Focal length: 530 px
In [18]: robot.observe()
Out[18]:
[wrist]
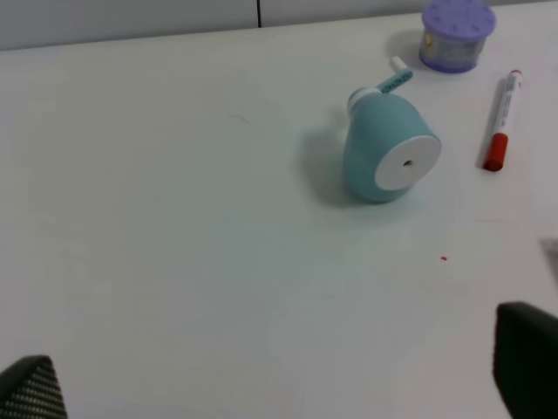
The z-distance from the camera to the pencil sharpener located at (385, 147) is 386 millimeters.
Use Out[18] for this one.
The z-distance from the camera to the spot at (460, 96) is 555 millimeters.
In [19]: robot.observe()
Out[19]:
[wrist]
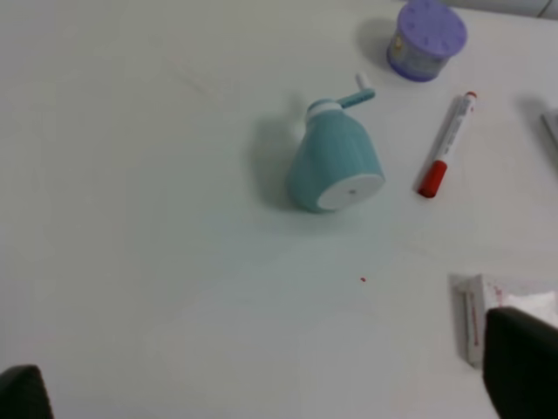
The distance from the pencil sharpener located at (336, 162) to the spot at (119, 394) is 222 millimeters.
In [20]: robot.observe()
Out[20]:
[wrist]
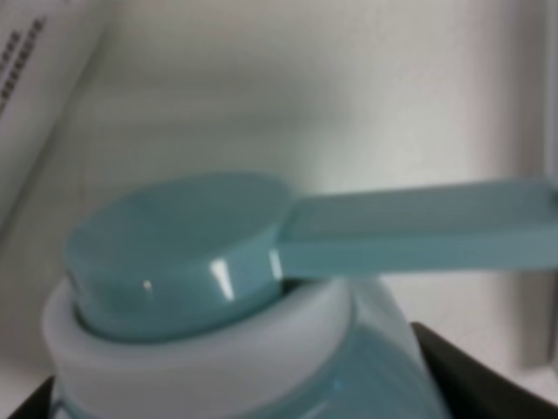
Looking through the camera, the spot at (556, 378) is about 143 millimeters away.
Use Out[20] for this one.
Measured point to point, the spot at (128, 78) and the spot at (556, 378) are 132 millimeters apart.
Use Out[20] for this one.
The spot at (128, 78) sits 102 millimeters from the camera.
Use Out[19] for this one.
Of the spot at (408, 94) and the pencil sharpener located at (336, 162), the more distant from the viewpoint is the spot at (408, 94).
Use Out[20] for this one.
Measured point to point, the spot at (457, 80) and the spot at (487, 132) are 14 millimeters apart.
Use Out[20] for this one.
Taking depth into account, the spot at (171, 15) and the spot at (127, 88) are 16 millimeters apart.
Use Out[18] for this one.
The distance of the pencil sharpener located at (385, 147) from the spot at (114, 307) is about 231 millimeters.
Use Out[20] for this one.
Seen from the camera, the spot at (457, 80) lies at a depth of 111 millimeters.
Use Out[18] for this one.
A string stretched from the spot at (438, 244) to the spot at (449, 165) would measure 95 millimeters.
